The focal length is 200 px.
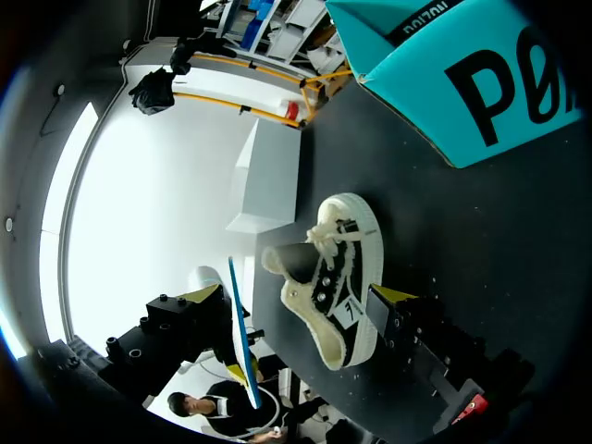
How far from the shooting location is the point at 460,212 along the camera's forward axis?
0.148 m

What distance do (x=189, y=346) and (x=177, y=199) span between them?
163.7cm

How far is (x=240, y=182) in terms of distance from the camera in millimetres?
801

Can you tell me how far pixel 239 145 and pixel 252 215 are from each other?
4.682 ft

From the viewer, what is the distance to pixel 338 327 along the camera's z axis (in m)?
0.203

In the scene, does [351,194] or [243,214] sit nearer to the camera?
[351,194]

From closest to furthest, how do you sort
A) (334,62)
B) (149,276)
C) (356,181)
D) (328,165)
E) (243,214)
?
1. (356,181)
2. (328,165)
3. (243,214)
4. (149,276)
5. (334,62)

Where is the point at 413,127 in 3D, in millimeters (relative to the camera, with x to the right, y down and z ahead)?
(89, -71, 118)

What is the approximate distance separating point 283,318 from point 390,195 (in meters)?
0.419

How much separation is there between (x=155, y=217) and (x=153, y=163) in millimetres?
483

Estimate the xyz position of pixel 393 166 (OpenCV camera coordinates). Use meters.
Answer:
(0.134, -0.075, 0.241)

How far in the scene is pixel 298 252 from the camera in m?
0.233

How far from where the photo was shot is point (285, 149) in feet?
1.740

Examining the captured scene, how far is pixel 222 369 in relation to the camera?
136.7 cm

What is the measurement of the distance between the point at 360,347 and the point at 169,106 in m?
1.603

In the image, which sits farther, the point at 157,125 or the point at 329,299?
the point at 157,125

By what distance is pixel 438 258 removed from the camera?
0.165 metres

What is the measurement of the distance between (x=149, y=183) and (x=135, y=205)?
0.736ft

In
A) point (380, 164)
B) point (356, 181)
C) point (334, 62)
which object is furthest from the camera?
point (334, 62)

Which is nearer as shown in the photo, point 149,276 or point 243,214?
point 243,214

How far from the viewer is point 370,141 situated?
0.288 m

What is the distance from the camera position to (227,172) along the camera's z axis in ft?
5.229

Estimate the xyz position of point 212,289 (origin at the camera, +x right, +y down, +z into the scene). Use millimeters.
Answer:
(-49, 41, 101)
